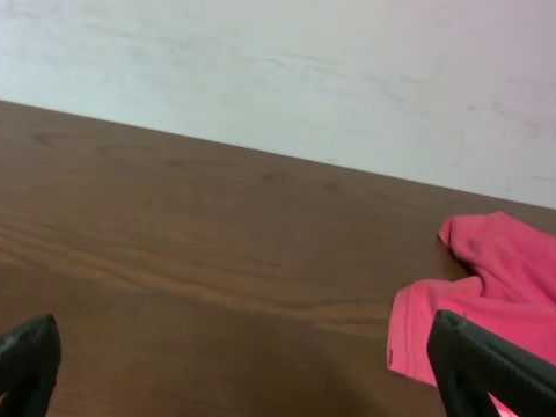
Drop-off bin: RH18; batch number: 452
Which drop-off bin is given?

RH18

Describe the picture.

A crumpled pinkish-red cloth lies on a dark brown wood-grain surface beside a whitish area, with black gripper fingers at the lower corners.

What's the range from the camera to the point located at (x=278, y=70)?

548 millimetres

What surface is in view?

a dark brown wood-grain surface

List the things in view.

pinkish-red cloth, black gripper fingers

